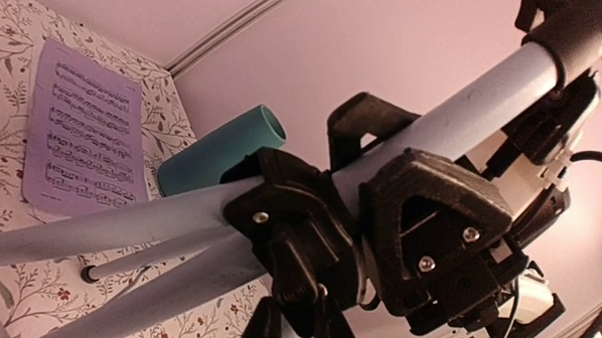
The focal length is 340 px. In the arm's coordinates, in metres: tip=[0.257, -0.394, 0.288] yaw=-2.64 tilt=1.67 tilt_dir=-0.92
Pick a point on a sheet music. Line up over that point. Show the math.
Sheet music: at (84, 158)
Going straight down, the gripper lands: below the image
Gap right in the image ≈ -0.102 m
Gap up in the image ≈ 0.300 m
Image right, in the arm's axes = (cos(yaw), sin(yaw)) = (cos(-2.64), sin(-2.64)) = (-0.877, -0.481)
Image up, in the arm's axes = (-sin(yaw), cos(yaw)) = (0.481, -0.877)
Move = gap right × image right + gap up × image up = -0.102 × (-0.877, -0.481) + 0.300 × (0.481, -0.877) = (0.234, -0.214) m
Target = tip + move = (0.257, -0.394) + (0.234, -0.214) = (0.491, -0.608) m
Length of the move = √(0.234² + (-0.214)²) = 0.317 m
Already lined up (within 0.02 m)? 0.317 ≥ 0.02, so no
